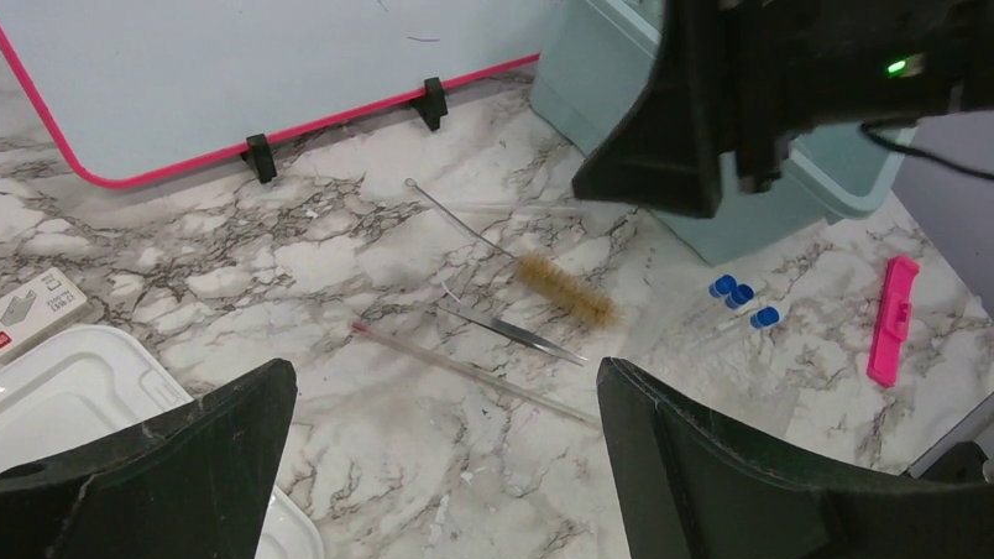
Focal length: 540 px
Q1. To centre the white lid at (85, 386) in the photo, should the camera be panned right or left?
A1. left

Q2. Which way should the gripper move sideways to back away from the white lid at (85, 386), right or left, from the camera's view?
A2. right

